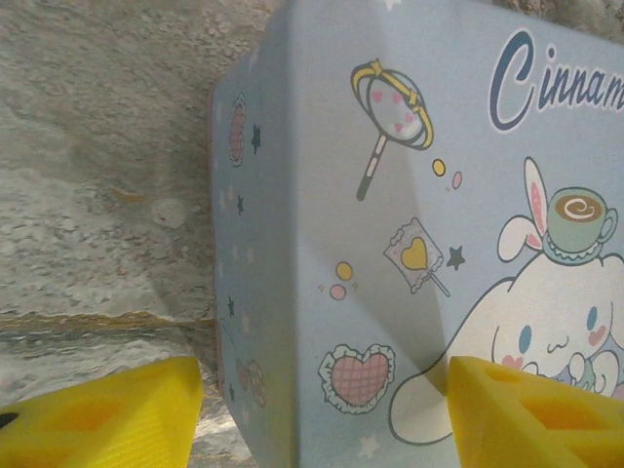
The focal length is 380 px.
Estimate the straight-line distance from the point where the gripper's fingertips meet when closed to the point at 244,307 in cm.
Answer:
2.8

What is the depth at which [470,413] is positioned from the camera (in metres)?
0.08

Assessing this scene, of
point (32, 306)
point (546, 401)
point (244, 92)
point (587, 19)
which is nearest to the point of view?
point (546, 401)

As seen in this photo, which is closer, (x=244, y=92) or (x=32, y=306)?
(x=244, y=92)

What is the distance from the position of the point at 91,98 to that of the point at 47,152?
20 millimetres

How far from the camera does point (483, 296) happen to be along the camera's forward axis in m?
0.10

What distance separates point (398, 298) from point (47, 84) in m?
0.11

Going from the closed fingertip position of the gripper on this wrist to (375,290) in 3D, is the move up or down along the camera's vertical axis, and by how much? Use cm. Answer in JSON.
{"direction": "up", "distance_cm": 2.4}

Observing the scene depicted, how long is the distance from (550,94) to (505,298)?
53 millimetres

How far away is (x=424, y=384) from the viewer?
3.52 inches

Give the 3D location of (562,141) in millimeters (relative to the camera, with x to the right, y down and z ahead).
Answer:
(65, -25, 100)

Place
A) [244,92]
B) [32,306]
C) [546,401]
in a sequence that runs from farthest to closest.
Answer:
1. [32,306]
2. [244,92]
3. [546,401]

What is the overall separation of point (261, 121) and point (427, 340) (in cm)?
6.1

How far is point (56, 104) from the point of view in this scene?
0.11m

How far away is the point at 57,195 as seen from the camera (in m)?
0.11

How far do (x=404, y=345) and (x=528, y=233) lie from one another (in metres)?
0.05

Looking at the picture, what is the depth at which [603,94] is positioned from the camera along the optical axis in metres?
0.10

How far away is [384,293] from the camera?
8.0cm

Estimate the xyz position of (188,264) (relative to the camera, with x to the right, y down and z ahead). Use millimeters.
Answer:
(-45, 10, 133)

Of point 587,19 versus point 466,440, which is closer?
point 466,440

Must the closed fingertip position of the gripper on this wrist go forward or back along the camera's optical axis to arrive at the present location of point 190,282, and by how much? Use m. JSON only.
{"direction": "forward", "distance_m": 0.041}

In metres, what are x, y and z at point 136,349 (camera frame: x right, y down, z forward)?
(-0.061, 0.039, 0.128)

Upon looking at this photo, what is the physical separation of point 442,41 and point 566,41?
43 mm

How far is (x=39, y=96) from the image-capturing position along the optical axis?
0.352 feet

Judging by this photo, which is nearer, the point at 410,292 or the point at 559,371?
the point at 410,292

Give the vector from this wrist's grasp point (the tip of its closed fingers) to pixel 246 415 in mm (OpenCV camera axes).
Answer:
(-21, 17, 16)

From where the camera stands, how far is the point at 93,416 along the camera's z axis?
7.3 cm
